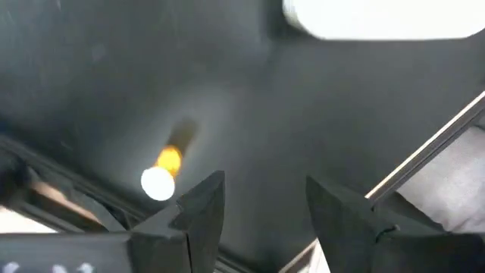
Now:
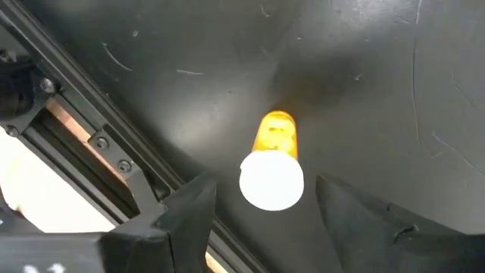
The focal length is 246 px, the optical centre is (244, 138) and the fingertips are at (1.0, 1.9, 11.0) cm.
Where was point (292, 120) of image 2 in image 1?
[176, 150]
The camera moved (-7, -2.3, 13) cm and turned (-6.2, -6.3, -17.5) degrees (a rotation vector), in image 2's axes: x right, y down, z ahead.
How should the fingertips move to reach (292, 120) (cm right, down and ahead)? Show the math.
Match in image 1: (176, 150)
Lens distortion: small
Without the rotation = (176, 150) rotated by (6.2, 6.3, 17.5) degrees = (207, 107)
Disparity in x = 207 - 292 = -85 px
Pixels from centre = 207 - 244 = -37 px
Depth = (focal length * move right - pixels from centre * move ahead) / disparity = (246 * (-7) - (-37) * 13) / (-85) = (-1722 - (-481)) / (-85) = -1241 / (-85) = 14.6 cm
Right of the camera = (x - centre x) * depth / focal length = (292 - 244) * 14.6 / 246 = 2.8 cm
Down from the camera = (y - centre y) * depth / focal length = (120 - 138) * 14.6 / 246 = -1.1 cm
Offset = (right, down, depth) - fingertips = (2.8, -1.1, 14.6) - (1.0, 1.9, 11.0) = (1.8, -3.0, 3.6) cm
Between the fingers? no
